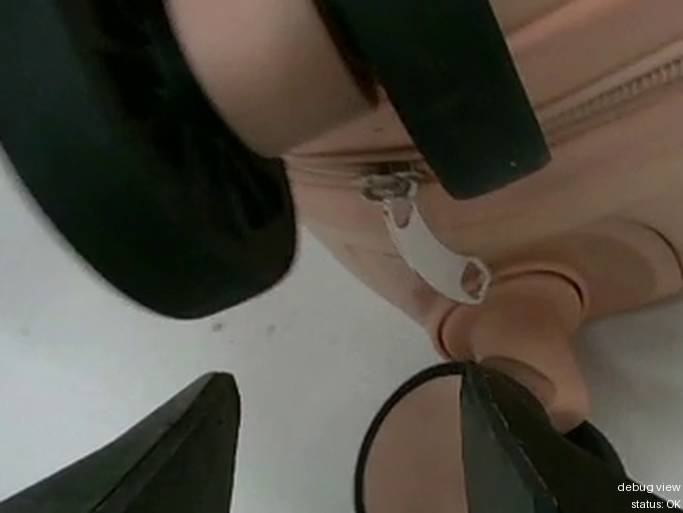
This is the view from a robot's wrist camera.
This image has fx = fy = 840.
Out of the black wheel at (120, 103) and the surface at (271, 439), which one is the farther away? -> surface at (271, 439)
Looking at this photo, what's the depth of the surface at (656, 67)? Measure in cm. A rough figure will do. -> 15
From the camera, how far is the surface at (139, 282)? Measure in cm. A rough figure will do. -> 9
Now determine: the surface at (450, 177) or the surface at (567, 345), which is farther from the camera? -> surface at (567, 345)
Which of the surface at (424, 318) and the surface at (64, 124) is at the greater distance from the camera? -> surface at (424, 318)
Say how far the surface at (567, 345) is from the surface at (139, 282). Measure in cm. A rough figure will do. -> 15
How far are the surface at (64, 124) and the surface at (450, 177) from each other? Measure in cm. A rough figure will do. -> 4
